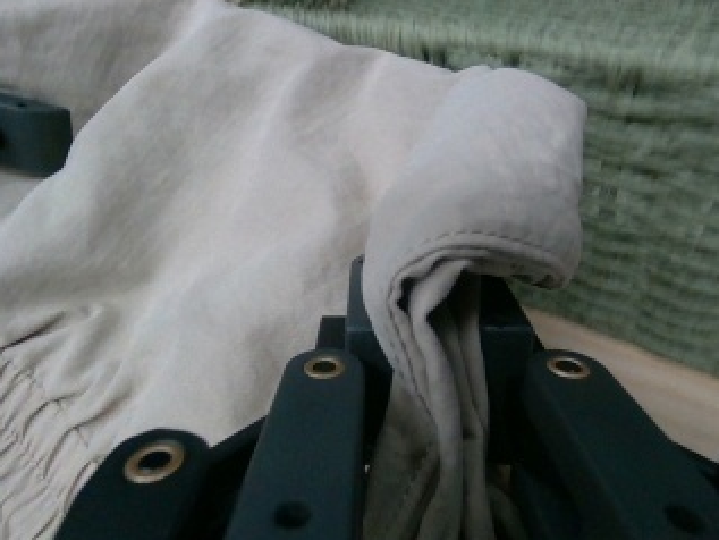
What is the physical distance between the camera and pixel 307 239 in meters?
0.11

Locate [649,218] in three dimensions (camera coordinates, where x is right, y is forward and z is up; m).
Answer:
(0.087, 0.145, 0.015)

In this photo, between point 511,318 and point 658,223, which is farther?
point 658,223

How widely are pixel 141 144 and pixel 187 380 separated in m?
0.08

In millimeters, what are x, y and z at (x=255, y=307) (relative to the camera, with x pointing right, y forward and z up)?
(-23, 108, -8)

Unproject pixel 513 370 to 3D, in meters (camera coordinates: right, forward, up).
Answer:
(0.024, 0.075, -0.016)

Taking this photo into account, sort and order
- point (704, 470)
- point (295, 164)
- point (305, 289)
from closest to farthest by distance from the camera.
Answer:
point (704, 470), point (305, 289), point (295, 164)

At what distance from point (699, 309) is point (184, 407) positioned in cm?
15.8

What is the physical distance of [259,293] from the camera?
4.32 inches

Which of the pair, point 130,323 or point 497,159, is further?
point 130,323

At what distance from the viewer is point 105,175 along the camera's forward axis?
0.15 meters

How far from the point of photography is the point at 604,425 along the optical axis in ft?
0.20

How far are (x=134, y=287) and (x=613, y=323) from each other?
17.0cm

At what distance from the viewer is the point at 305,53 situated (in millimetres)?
151

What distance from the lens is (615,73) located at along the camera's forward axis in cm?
12.1

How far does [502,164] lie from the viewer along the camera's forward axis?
72mm

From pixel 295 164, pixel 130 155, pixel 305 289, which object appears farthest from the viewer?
pixel 130 155

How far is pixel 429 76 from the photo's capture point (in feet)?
0.44

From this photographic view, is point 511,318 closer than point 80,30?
Yes

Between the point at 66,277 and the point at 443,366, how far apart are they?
123 mm

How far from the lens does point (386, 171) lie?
0.12m

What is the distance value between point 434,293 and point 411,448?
0.02m

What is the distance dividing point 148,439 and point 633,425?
6.0 centimetres
